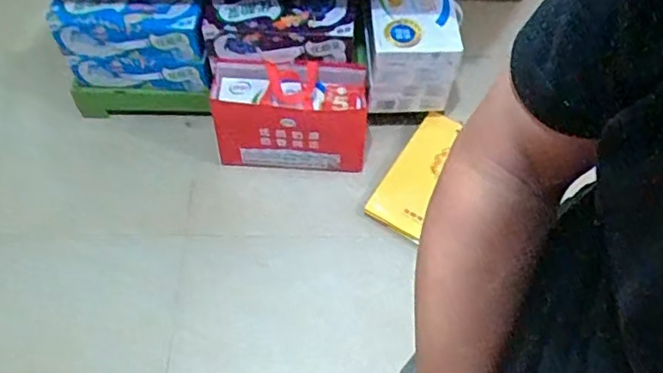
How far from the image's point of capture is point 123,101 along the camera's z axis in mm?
1655

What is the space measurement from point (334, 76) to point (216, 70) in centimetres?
30.5

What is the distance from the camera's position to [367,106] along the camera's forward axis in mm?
1461

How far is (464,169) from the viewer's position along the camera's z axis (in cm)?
36.1

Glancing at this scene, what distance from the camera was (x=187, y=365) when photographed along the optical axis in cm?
136.1

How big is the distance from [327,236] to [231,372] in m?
0.40

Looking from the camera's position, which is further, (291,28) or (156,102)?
(156,102)

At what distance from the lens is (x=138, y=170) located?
5.903 ft

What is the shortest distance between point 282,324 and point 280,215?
28.8 cm

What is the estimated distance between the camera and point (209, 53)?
1.46 metres

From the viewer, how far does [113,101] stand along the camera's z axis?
1662mm

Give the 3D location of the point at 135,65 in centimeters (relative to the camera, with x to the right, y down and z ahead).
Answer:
(-51.4, -31.6, 154.9)

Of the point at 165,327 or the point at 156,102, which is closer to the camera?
the point at 165,327

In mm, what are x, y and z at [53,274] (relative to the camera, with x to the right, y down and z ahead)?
(-699, 221, 1487)

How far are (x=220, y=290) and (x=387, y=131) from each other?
1.955 feet

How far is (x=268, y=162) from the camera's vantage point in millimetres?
1539

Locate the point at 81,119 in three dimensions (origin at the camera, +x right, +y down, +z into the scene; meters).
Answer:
(-0.734, -0.195, 1.734)

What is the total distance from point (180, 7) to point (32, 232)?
676 millimetres

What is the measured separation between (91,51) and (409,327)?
105.9 centimetres

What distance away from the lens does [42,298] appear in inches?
57.92

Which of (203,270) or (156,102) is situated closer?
(203,270)
